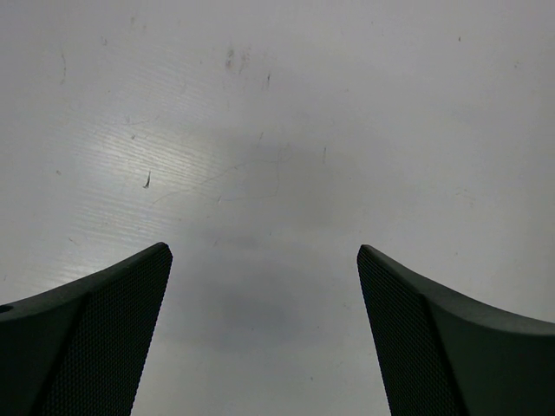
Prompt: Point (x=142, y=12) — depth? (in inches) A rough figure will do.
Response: 11 inches

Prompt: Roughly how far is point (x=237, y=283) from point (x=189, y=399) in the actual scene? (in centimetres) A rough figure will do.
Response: 11 centimetres

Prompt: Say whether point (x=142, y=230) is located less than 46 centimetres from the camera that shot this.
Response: yep

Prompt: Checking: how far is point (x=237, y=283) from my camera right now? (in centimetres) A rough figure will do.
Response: 31 centimetres

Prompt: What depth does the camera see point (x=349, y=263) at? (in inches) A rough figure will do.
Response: 13 inches

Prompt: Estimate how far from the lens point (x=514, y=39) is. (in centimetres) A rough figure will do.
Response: 39 centimetres

